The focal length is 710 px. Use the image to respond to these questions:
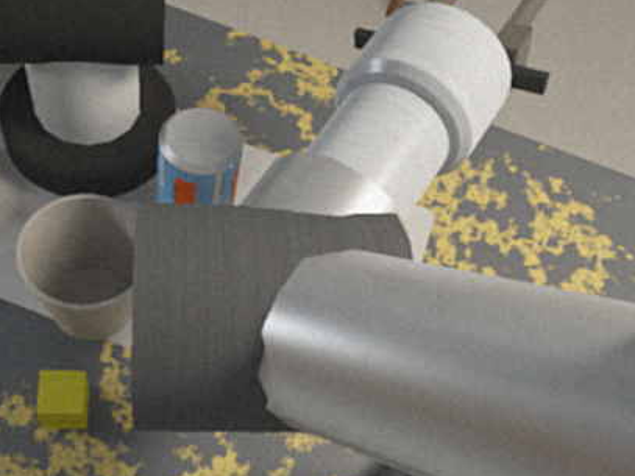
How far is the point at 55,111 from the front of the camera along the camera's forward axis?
0.525 metres

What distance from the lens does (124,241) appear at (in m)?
0.499

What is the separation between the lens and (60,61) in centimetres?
47.9

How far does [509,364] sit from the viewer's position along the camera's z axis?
233 millimetres

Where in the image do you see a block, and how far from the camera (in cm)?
(63,400), 44.1 cm

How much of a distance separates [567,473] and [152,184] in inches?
17.20

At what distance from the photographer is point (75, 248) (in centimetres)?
50.6

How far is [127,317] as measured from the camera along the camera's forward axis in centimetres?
49.2

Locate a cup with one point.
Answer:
(81,262)

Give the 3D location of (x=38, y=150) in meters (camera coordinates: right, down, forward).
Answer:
(-0.215, -0.068, 0.539)

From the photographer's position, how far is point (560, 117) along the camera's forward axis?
1.649m

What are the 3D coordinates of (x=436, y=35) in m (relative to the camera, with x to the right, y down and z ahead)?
(0.056, -0.099, 0.383)

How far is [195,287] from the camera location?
278mm
